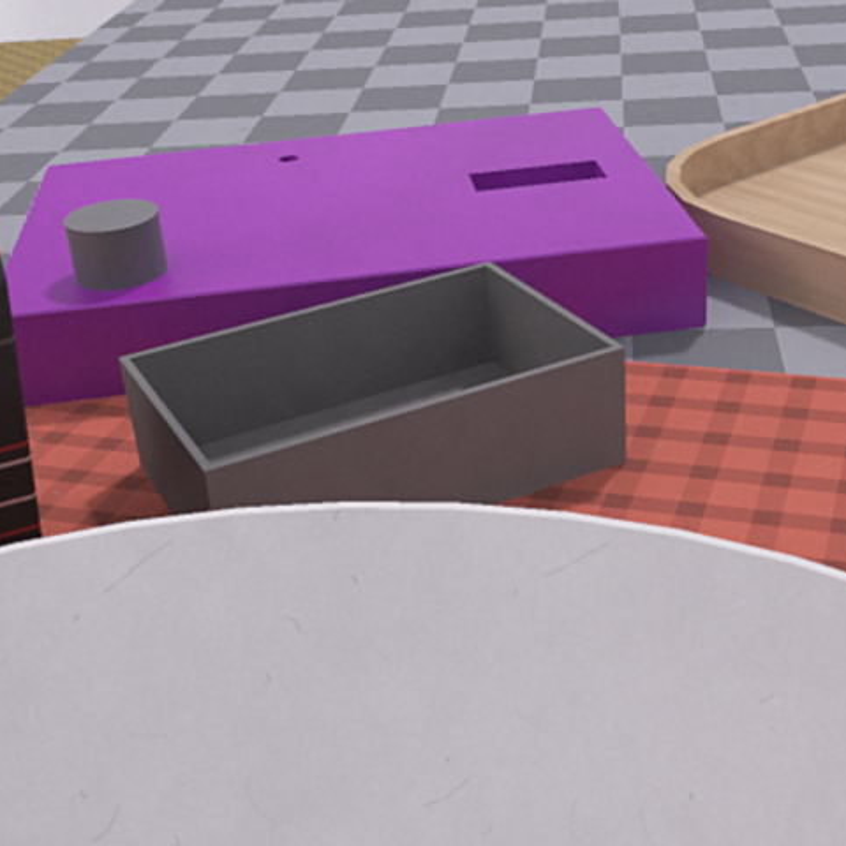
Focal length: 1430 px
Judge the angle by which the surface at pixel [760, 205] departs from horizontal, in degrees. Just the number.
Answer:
0
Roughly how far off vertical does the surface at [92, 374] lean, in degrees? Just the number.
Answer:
0
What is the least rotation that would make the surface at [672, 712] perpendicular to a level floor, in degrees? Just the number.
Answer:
13
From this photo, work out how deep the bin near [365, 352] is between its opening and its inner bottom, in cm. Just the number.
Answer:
2
